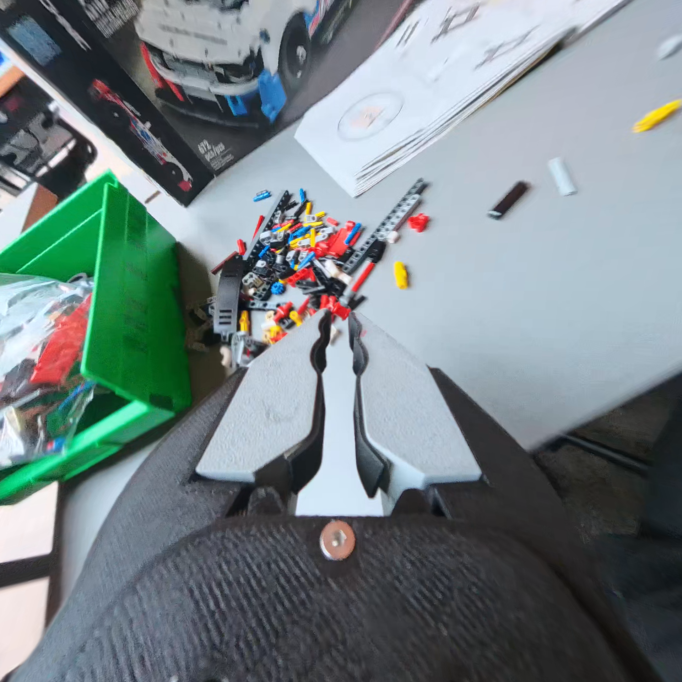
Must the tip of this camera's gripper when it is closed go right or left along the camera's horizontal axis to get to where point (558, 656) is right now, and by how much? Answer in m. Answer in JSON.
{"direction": "right", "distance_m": 0.030}

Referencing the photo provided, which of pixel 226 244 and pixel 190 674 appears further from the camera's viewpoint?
pixel 226 244

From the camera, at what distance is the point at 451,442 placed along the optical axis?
71 millimetres

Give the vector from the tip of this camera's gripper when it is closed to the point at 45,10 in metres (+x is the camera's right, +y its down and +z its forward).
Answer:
(-0.281, -0.299, 0.120)

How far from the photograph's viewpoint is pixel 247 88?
374 millimetres

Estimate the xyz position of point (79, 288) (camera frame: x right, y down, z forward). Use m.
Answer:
(-0.315, -0.064, 0.345)

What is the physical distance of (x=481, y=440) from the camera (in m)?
0.071

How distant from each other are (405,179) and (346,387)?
0.221m

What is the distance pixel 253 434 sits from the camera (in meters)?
0.073

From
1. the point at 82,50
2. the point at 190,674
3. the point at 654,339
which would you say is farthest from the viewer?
the point at 82,50

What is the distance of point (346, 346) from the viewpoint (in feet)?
0.794

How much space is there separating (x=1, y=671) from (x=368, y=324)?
1.410 ft

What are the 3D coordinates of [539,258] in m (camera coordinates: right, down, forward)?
(0.146, -0.061, 0.211)

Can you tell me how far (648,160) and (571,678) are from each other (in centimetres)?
31.4

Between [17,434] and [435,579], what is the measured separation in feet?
1.123

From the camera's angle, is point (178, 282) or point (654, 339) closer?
point (654, 339)

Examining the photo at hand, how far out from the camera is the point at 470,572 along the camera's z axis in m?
0.046

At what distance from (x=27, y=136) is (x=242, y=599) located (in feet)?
8.673

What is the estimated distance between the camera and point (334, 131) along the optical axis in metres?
0.371

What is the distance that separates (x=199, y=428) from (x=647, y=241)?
28.0 cm

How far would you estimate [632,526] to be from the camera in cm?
59.8

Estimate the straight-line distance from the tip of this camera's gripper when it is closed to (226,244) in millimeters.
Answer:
280

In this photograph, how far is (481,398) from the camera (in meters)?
0.189

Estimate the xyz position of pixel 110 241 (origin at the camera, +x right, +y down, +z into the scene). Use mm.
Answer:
(-220, -95, 273)

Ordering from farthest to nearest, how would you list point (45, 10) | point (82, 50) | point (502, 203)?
point (82, 50) > point (45, 10) > point (502, 203)

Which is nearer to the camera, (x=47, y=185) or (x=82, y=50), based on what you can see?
(x=82, y=50)

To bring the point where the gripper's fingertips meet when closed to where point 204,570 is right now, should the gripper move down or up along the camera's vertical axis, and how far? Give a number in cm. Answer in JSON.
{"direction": "down", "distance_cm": 5.2}
